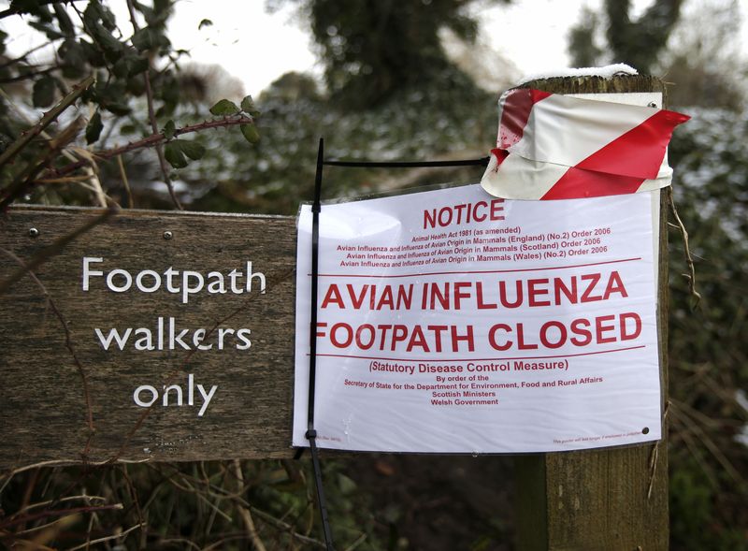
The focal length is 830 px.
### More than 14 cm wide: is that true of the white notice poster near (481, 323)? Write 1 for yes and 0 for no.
1

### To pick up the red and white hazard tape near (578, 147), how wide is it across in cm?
7.9

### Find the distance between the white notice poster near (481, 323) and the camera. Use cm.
66.4

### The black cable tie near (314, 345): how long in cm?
33.2

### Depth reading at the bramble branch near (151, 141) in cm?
76.9

